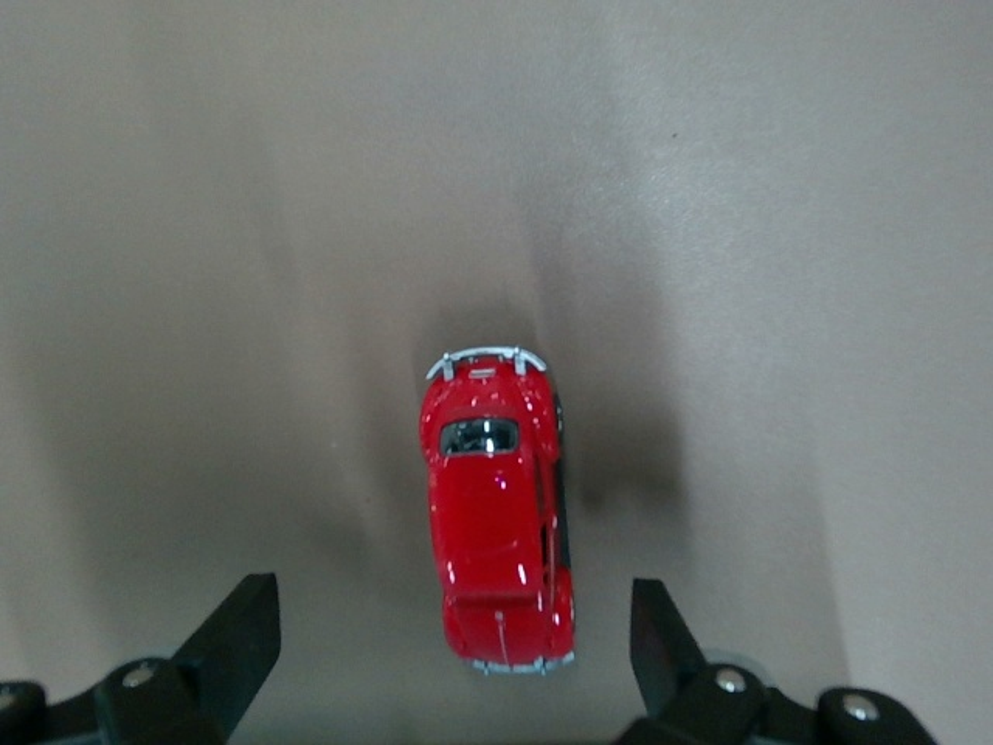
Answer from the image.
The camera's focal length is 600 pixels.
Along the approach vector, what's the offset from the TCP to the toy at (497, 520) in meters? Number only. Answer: 0.021
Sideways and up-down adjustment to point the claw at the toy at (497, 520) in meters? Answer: 0.010 to the right, then 0.013 up
